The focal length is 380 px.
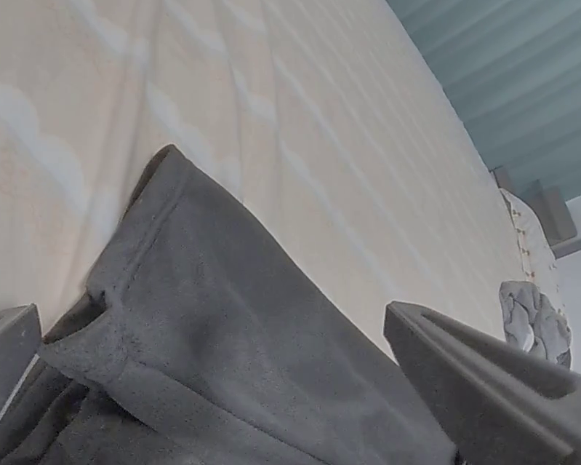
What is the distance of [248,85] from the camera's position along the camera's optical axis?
252 mm

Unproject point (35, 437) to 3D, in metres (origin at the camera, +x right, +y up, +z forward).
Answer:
(-0.071, -0.067, 0.095)

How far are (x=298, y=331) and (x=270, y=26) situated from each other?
0.852ft

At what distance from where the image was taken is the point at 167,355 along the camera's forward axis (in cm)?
14.3

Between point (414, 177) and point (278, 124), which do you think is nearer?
point (278, 124)

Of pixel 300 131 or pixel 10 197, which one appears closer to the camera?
pixel 10 197

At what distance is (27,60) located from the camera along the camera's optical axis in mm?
121

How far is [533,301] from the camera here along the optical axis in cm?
80.0

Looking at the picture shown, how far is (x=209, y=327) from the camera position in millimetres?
162

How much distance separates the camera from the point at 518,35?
1388mm

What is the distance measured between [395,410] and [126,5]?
1.075 ft

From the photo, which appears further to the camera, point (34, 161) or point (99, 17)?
point (99, 17)

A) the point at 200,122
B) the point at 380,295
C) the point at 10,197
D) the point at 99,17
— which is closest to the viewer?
the point at 10,197

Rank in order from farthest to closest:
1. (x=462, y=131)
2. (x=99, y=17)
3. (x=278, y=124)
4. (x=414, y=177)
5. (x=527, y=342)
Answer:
(x=462, y=131)
(x=527, y=342)
(x=414, y=177)
(x=278, y=124)
(x=99, y=17)

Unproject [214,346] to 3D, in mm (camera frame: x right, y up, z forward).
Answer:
(-31, -50, 162)

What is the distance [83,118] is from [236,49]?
0.151 meters

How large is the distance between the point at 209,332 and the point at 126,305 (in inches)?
1.59

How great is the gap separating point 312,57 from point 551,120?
1832 millimetres

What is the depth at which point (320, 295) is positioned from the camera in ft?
0.763

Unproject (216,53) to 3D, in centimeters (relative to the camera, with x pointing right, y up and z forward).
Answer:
(-4.8, 11.9, 23.0)

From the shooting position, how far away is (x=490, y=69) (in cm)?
152.0

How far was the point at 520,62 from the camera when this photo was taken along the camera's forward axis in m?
1.474

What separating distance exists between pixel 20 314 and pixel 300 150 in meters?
0.233
